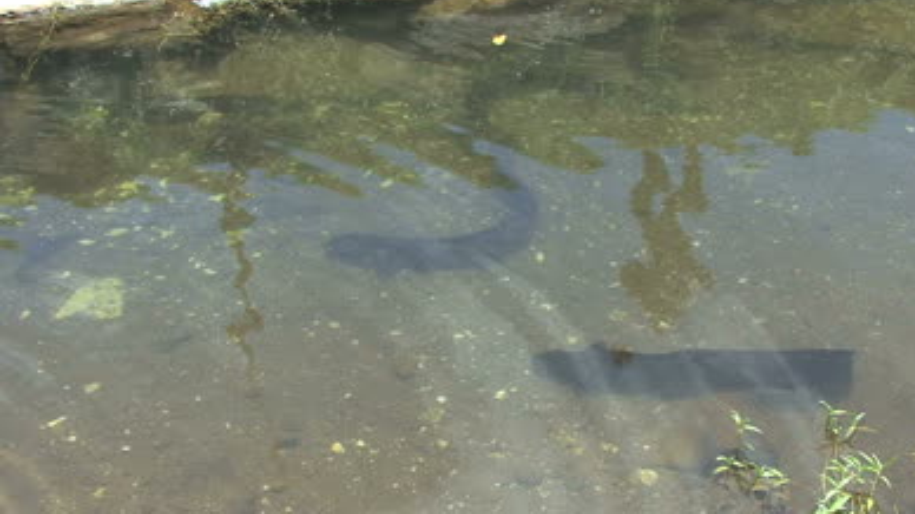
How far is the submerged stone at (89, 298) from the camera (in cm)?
434.8
